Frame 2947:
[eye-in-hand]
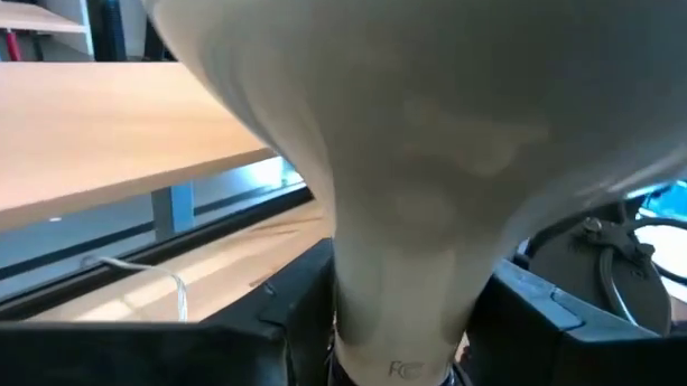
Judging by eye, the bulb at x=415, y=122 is five centimetres from the camera.
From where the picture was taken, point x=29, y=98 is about sixty-two centimetres away.
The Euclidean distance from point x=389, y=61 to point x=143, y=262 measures forty-four centimetres.
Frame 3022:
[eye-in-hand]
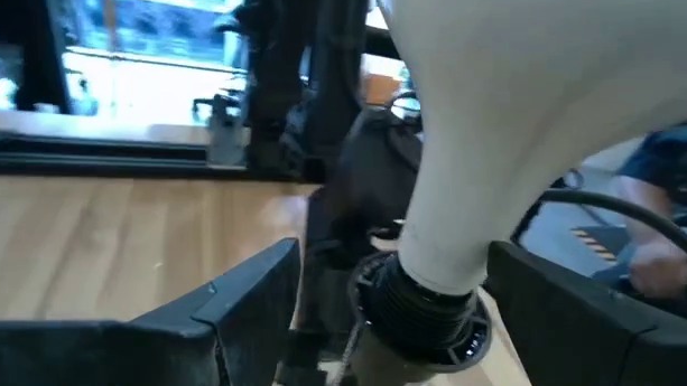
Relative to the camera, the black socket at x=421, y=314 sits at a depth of twelve centimetres.
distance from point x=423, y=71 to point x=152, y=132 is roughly fifty-nine centimetres
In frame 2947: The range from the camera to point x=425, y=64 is four centimetres.
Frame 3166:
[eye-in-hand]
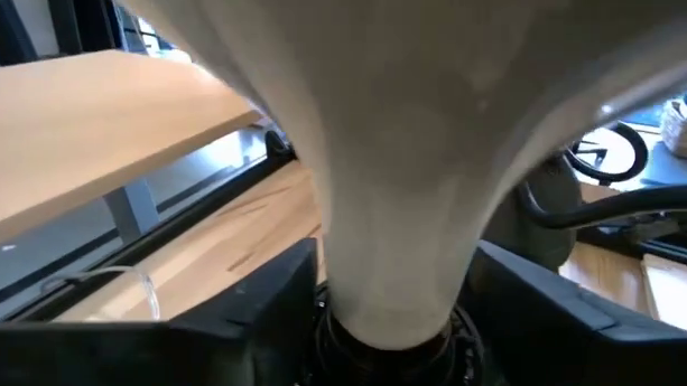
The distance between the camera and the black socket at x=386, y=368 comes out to eight centimetres.
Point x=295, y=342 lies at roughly eight centimetres from the camera.
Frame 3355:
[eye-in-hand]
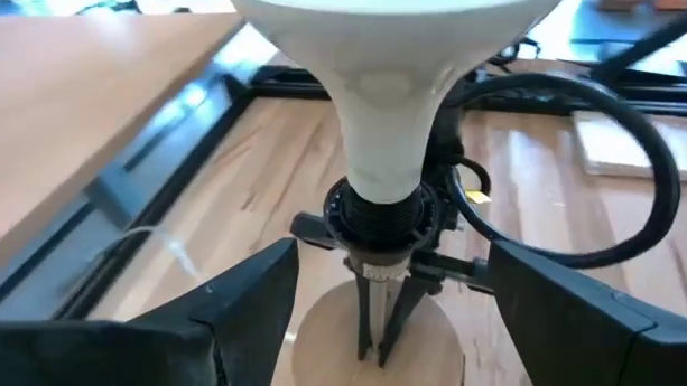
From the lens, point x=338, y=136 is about fifty-five centimetres away.
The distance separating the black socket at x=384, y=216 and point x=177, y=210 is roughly thirty-eight centimetres.
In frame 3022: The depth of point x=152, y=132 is fifty-eight centimetres.
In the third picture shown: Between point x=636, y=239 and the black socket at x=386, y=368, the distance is fifty centimetres.
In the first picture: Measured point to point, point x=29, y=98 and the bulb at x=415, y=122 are eighty centimetres apart.
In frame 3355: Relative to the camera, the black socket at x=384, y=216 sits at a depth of eighteen centimetres.
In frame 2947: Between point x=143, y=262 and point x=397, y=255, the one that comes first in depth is point x=397, y=255.
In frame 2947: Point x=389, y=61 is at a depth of five centimetres.
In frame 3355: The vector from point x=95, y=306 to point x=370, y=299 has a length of thirty-one centimetres.
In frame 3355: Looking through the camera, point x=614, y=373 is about six centimetres away.
